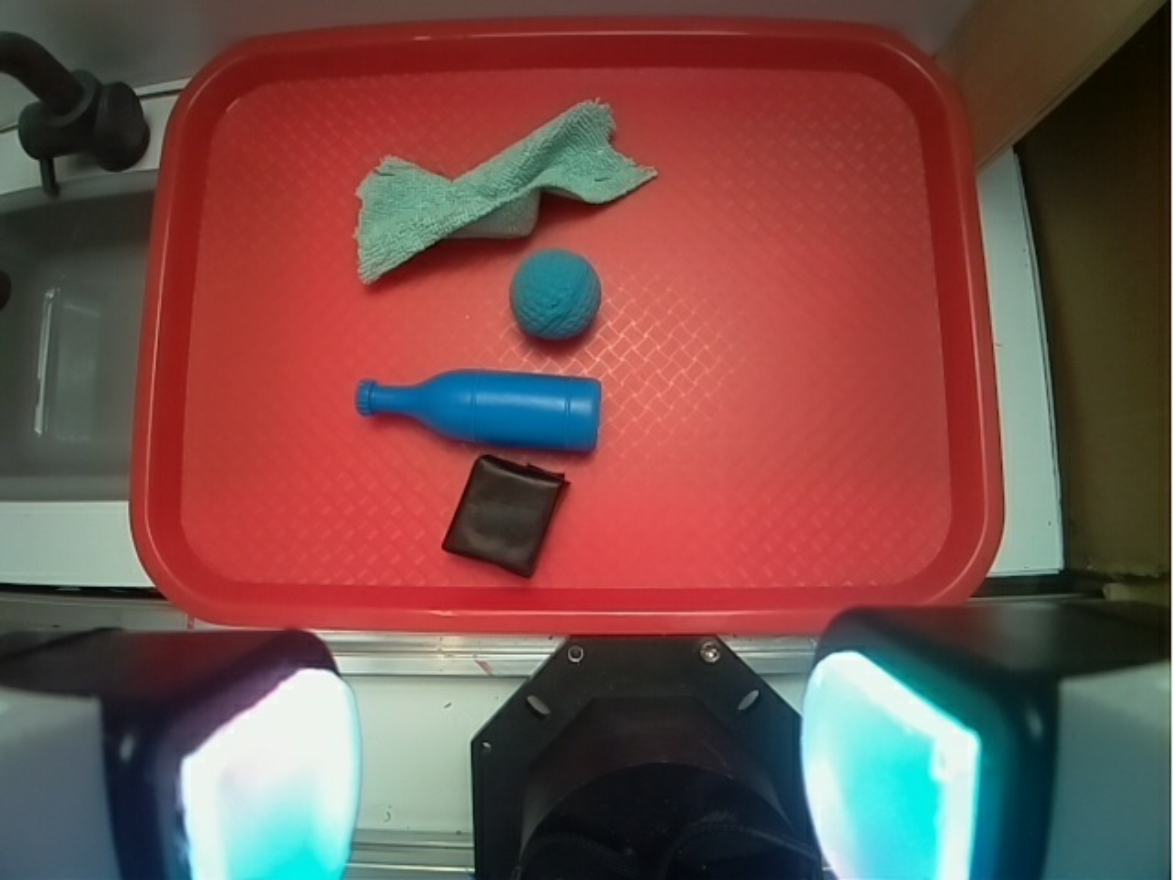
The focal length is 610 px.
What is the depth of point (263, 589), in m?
0.289
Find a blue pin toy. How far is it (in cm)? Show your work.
Pixel: (486, 407)
Endpoints: (358, 396), (599, 417)
Apparent span = sqrt((599 - 358)^2 + (417 - 396)^2) = 242 px
True span: about 10.9 cm
Depth = focal length * true span / apparent span = 610 * 10.9 / 242 = 27.5 cm
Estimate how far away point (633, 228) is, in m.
0.298
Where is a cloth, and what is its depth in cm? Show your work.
Pixel: (482, 202)
Endpoints: (358, 226), (614, 148)
Apparent span = sqrt((614 - 358)^2 + (226 - 148)^2) = 268 px
True span: about 13.2 cm
Depth = focal length * true span / apparent span = 610 * 13.2 / 268 = 30.0 cm
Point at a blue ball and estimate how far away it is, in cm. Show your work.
Pixel: (552, 296)
Endpoints: (556, 250), (556, 340)
Apparent span = 340 - 250 = 90 px
True span: about 3.9 cm
Depth = focal length * true span / apparent span = 610 * 3.9 / 90 = 26.4 cm
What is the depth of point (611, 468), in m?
0.287
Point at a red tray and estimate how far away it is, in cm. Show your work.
Pixel: (952, 277)
Endpoints: (143, 328), (988, 328)
Apparent span = 988 - 143 = 845 px
True span: about 41.4 cm
Depth = focal length * true span / apparent span = 610 * 41.4 / 845 = 29.9 cm
